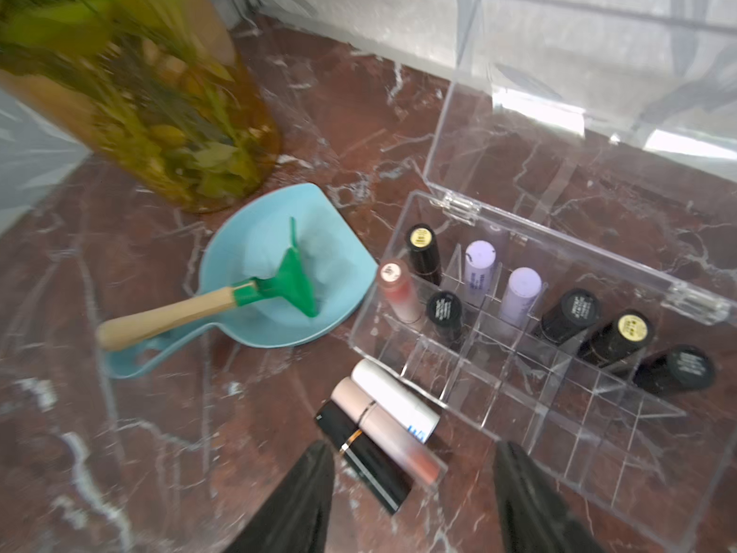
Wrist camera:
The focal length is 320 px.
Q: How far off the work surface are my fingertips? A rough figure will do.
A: The tips are 6 in up.
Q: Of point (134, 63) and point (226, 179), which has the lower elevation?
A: It's point (226, 179).
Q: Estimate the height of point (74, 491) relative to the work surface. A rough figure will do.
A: Its height is 0 in.
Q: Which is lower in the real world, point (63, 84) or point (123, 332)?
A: Point (123, 332) is lower.
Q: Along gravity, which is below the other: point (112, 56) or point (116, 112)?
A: Point (116, 112) is lower.
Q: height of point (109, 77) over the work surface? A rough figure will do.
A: Its height is 5 in.
